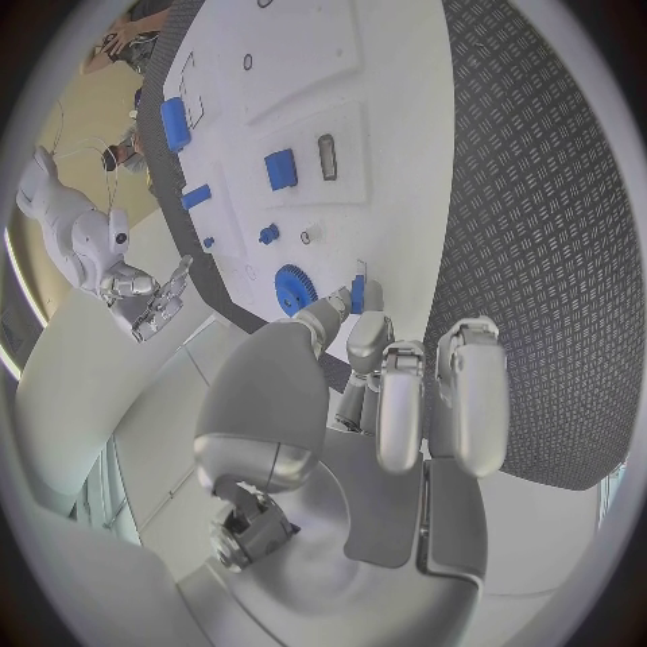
The camera is separated from the spot at (328, 285) by 18.0 centimetres.
The z-distance from the camera to the spot at (415, 237) is 10.9 centimetres.
Relative to the camera, the spot at (426, 313) sits at a depth of 13.5 centimetres.
